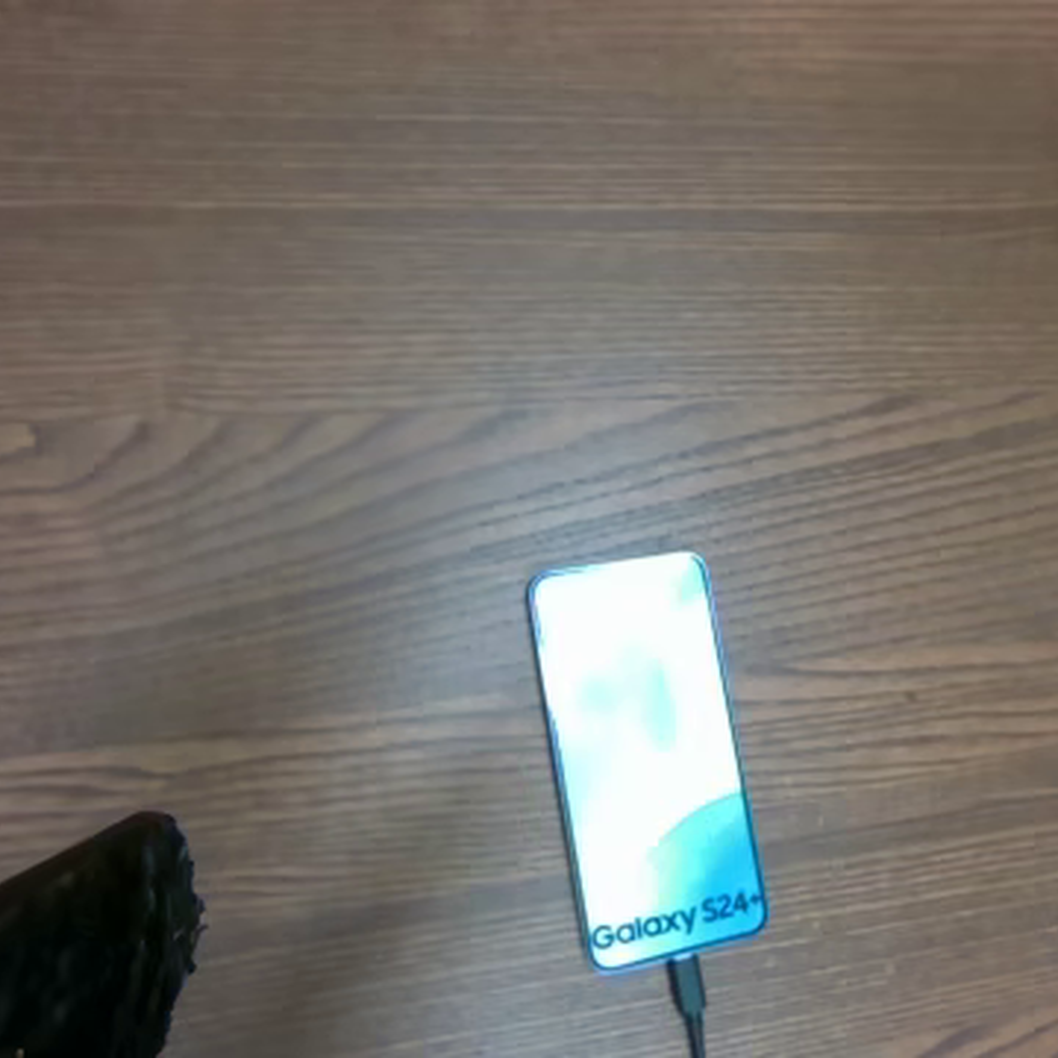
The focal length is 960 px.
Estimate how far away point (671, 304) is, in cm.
43.3
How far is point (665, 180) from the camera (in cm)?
44.3
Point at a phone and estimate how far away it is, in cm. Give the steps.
Location: (636, 689)
Opposite edges: (615, 563), (679, 952)
Apparent span = √((679 - 615)² + (952 - 563)²) = 394 px
Actual span ≈ 15.6 cm
Depth = focal length · actual span / apparent span = 960 · 15.6 / 394 = 38.0 cm
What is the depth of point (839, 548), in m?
0.433
